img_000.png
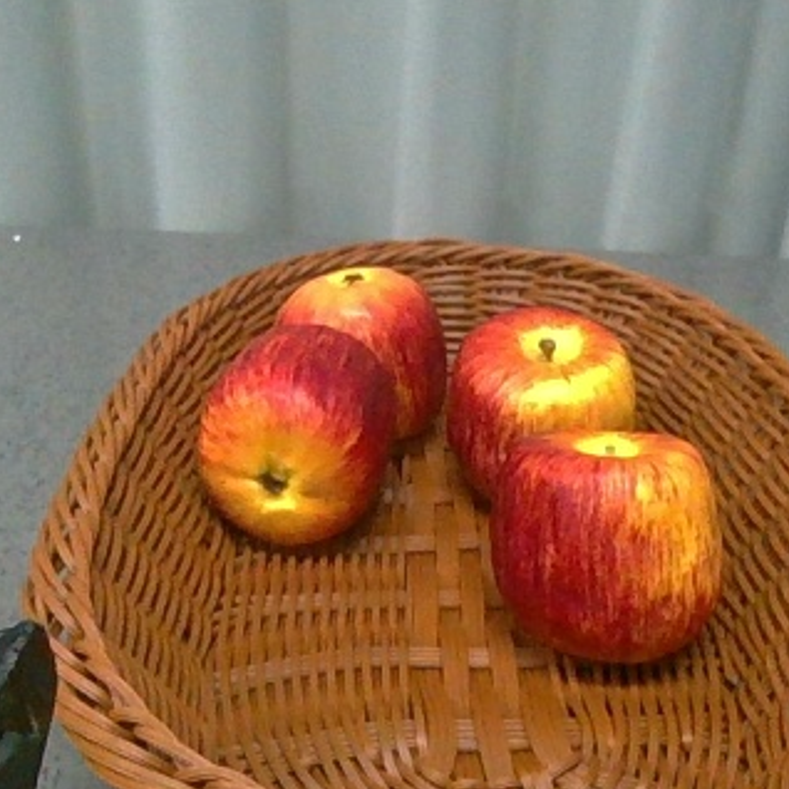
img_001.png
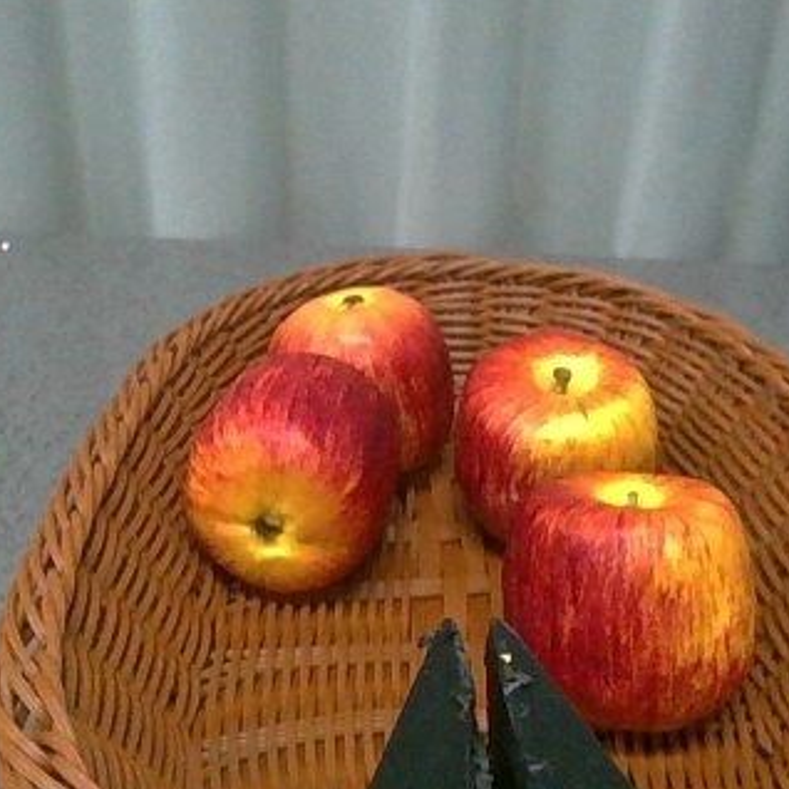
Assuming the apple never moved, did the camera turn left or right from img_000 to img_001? Left
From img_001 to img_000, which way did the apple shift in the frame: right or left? Left
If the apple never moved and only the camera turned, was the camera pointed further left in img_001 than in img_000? Yes
